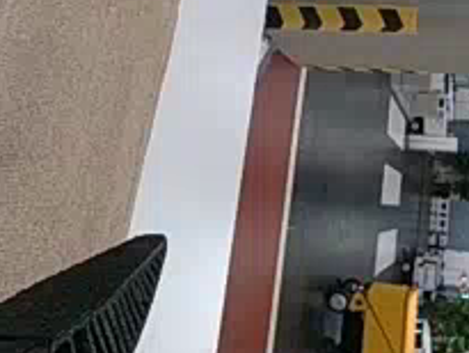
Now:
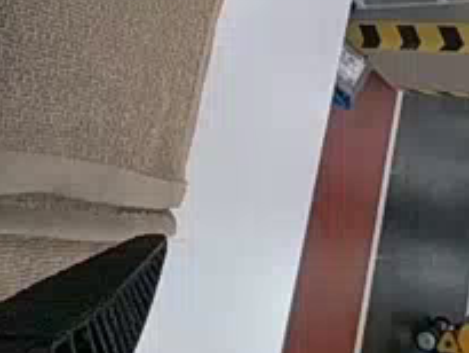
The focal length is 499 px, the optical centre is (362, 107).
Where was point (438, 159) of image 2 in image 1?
[342, 130]
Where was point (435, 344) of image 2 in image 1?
[347, 304]
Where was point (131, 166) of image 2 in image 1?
[118, 177]
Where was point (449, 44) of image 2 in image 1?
[349, 24]
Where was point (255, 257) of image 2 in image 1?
[199, 236]
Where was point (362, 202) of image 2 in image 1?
[271, 177]
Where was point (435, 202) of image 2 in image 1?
[342, 172]
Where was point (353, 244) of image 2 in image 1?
[264, 217]
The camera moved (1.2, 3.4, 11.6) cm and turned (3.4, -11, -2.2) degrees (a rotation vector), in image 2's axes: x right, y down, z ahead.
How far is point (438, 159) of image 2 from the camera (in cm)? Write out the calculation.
Match in image 1: (342, 130)
Lens distortion: small
Corrected for the turn = (342, 130) rotated by (-3.4, 11, 2.2) degrees = (437, 161)
Disparity in y = 161 - 159 = 2 px, too small to triangulate
Depth by eye ≈ 430.5 cm
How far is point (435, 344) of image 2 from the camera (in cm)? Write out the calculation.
Match in image 1: (347, 304)
Lens distortion: small
Corrected for the turn = (347, 304) rotated by (-3.4, 11, 2.2) degrees = (436, 343)
Disparity in x = 436 - 435 = 1 px, too small to triangulate
Depth by eye ≈ 379.4 cm
